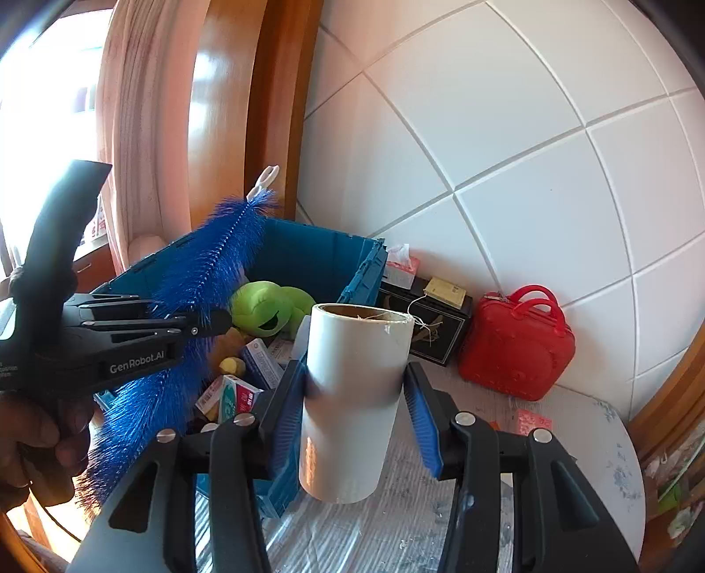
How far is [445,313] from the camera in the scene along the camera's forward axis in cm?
64.6

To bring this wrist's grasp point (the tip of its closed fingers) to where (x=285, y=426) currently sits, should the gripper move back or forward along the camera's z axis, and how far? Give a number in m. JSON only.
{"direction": "back", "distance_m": 0.049}

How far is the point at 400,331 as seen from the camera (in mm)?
108

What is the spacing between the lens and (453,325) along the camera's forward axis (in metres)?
0.65

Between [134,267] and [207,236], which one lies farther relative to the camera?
[134,267]

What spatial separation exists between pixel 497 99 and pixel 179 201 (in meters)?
1.39

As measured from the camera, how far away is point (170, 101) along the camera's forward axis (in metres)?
0.84

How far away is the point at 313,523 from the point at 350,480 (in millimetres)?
400

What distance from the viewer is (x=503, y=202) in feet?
1.88

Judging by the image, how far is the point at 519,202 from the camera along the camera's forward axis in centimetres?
55.1

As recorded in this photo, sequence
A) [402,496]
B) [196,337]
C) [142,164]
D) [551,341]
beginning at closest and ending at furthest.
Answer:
[196,337]
[402,496]
[551,341]
[142,164]

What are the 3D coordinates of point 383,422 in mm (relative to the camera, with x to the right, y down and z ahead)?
(13, 53, 107)

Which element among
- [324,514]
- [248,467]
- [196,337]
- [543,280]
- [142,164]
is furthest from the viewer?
[142,164]

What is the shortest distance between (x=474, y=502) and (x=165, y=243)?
1498 millimetres

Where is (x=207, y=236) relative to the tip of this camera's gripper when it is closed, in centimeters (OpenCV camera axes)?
(-12.3, -8.8, 7.1)

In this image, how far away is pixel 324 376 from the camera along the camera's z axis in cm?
10.5

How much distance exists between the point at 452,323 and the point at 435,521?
46.9cm

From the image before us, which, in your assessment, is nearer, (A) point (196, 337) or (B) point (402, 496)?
(A) point (196, 337)

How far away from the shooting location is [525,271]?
0.62m

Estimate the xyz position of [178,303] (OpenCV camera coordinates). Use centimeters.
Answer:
(-12.3, 0.4, 16.2)

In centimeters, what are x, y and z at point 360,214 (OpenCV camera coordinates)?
(2.3, -24.0, 75.8)

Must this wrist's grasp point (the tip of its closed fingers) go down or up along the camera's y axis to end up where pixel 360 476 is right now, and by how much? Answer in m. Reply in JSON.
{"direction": "down", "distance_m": 0.046}

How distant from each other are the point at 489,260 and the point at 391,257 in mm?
268

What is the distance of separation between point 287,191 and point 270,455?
29.34 inches

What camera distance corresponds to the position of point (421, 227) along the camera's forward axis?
701 mm

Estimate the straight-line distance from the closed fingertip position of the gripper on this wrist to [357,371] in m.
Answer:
0.03

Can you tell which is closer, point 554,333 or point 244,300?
point 244,300
